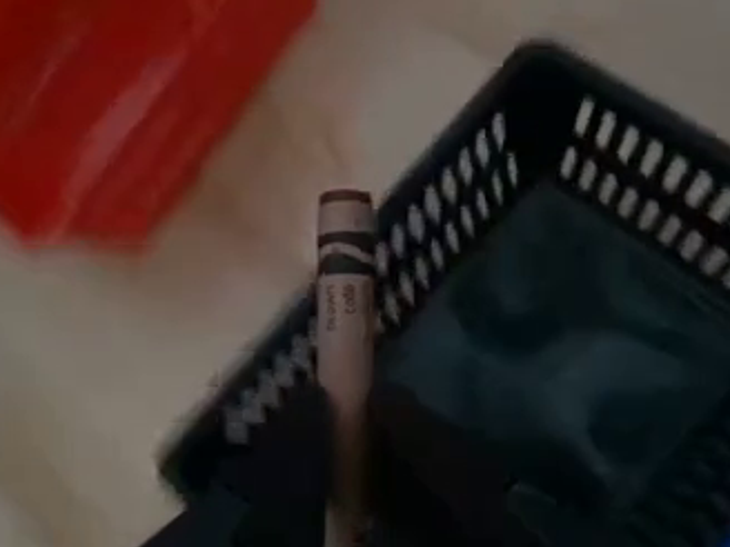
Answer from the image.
Query: Work out how much the end effector should move sideways and vertically to point at the brown crayon.
Result: 0.1 inches left, 0.6 inches up
